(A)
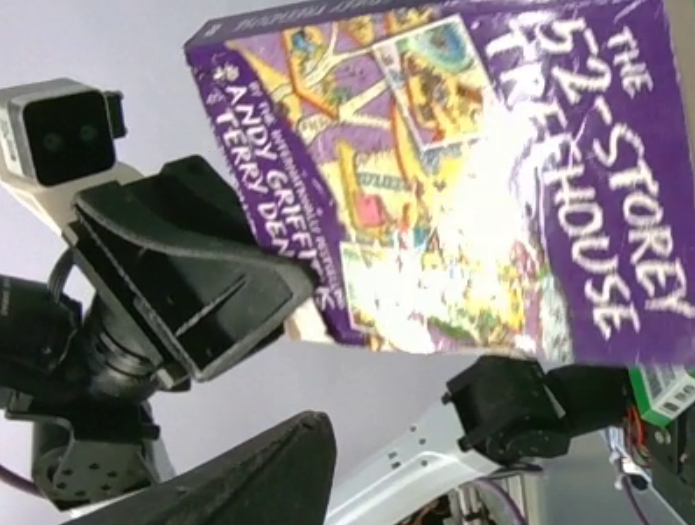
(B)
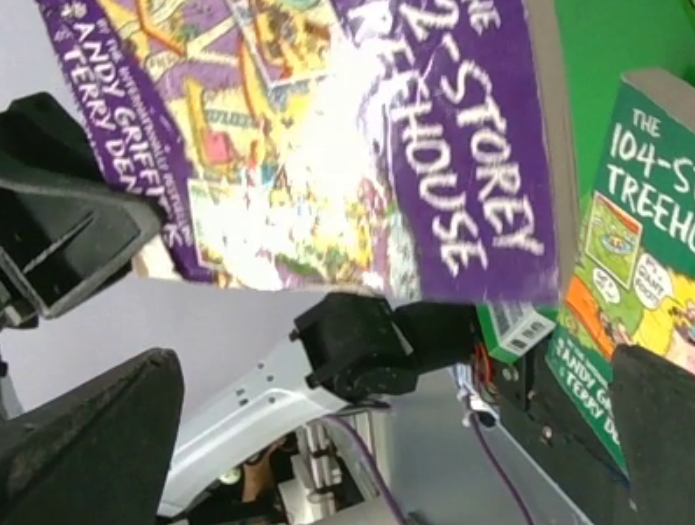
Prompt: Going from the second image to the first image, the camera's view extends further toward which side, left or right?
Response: left

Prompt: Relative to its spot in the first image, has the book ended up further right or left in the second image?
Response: left

